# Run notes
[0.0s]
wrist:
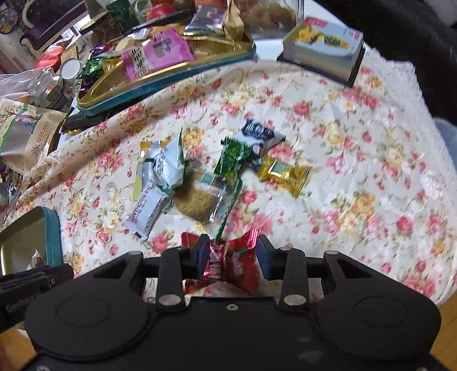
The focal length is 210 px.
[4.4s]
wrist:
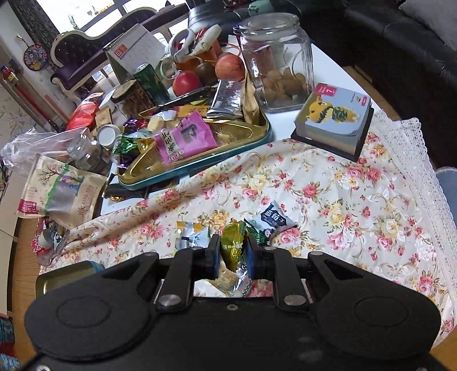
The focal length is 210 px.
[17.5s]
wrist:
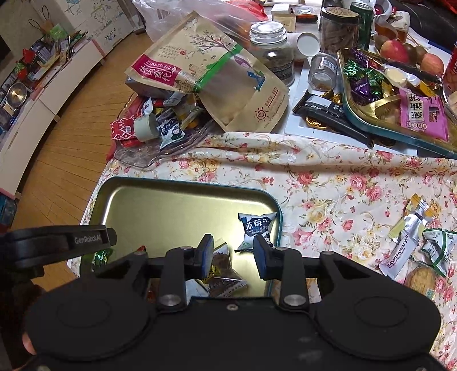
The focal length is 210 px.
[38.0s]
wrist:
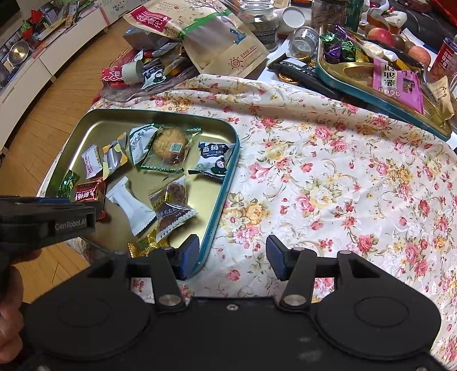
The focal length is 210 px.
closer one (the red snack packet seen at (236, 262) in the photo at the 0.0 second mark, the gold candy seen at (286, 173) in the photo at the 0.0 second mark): red snack packet
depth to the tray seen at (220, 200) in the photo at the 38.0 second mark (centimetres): 23
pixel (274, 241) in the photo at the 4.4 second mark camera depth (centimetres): 28
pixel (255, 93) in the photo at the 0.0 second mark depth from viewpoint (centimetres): 27
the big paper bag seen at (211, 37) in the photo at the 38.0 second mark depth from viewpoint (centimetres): 27
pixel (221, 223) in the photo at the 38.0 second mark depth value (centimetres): 25
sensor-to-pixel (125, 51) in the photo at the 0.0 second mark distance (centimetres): 25
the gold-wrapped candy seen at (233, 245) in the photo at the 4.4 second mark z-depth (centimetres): 12
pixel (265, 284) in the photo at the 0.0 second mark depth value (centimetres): 19
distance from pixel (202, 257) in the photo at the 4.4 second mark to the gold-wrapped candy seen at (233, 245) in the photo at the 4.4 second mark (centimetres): 3
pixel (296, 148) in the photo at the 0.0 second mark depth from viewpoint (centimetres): 23
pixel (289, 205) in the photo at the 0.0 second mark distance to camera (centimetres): 21
